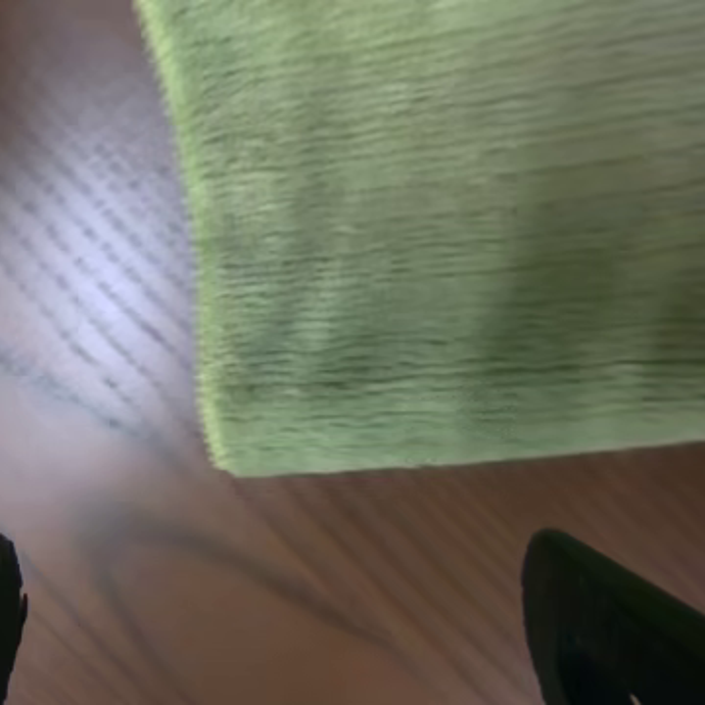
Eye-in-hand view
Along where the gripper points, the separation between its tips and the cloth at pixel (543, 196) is 2.7 inches.
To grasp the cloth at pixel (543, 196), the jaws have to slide right.
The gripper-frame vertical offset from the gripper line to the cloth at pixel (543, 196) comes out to 1.7 inches up.
